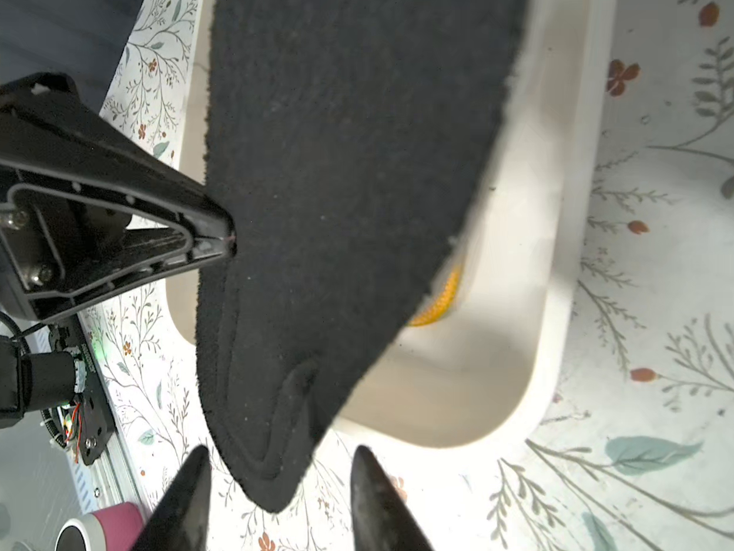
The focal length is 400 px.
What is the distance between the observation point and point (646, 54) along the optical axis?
21.0cm

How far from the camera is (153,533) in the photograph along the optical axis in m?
0.07

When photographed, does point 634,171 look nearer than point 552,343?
No

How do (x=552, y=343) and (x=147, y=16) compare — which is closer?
(x=552, y=343)

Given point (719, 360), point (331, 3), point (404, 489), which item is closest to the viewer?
point (331, 3)

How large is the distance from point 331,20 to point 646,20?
213 millimetres

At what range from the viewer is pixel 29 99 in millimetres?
102

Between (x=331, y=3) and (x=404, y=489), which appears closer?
(x=331, y=3)

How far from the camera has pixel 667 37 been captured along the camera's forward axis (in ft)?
0.68

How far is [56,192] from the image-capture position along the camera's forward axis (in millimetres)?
95

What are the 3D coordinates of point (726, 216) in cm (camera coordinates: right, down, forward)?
(14.3, -2.4, 19.7)

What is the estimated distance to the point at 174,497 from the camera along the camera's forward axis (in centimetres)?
7.3

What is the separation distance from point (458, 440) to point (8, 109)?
193mm

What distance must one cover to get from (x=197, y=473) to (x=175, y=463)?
337 mm

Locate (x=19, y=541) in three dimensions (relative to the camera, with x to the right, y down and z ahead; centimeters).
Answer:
(-50.3, 36.3, 50.8)

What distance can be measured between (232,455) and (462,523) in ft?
0.46

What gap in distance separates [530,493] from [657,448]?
57 millimetres

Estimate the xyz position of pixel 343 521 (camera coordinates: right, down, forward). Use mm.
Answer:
(-19, 149, 272)

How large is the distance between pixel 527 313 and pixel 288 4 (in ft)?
0.63

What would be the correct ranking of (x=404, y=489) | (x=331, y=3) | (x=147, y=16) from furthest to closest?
(x=147, y=16) > (x=404, y=489) > (x=331, y=3)

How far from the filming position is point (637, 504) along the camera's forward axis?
0.681 feet

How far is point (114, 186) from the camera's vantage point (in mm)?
98

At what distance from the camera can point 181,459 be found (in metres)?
0.35
